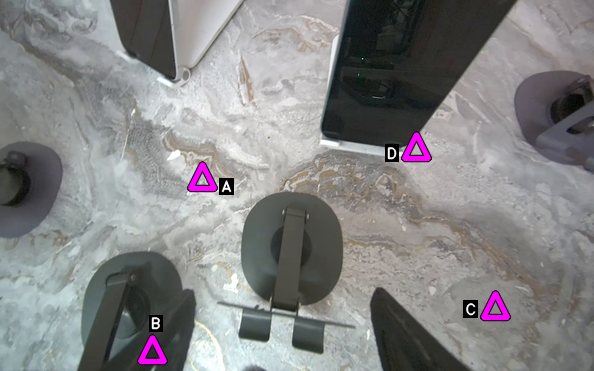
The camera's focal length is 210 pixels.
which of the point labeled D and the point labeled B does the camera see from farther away The point labeled D, I'd say.
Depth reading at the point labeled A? 7.3 in from the camera.
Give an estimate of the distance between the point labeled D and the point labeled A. It's about 7.6 in.
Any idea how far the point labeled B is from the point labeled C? Estimated: 8.8 in.
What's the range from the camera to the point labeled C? 6.1 in or so.
